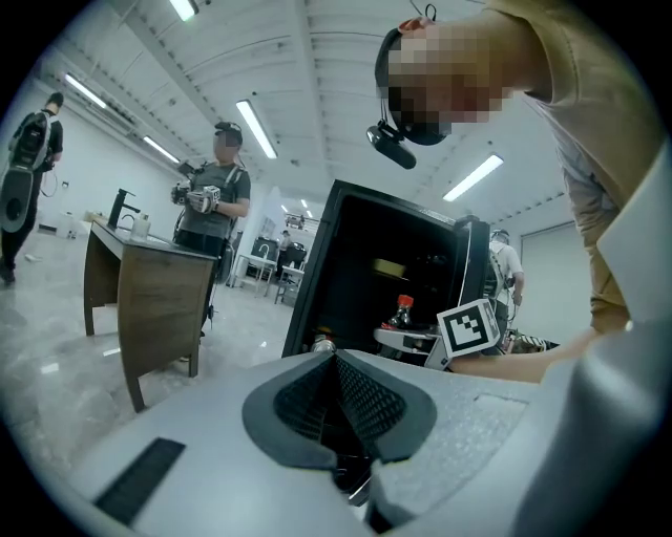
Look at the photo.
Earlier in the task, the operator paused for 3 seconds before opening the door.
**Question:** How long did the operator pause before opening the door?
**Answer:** 3 seconds

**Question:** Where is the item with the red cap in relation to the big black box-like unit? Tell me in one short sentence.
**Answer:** The item with the red cap is in front of the opening of the big black unit.

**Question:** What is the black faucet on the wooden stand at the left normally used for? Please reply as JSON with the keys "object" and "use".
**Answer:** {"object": "faucet", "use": "dispensing water"}

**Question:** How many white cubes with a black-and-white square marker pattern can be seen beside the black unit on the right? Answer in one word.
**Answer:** One

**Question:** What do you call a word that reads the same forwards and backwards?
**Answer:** A palindrome

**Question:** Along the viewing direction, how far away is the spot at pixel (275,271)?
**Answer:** The spot at pixel (275,271) sits about 12.5 feet away.

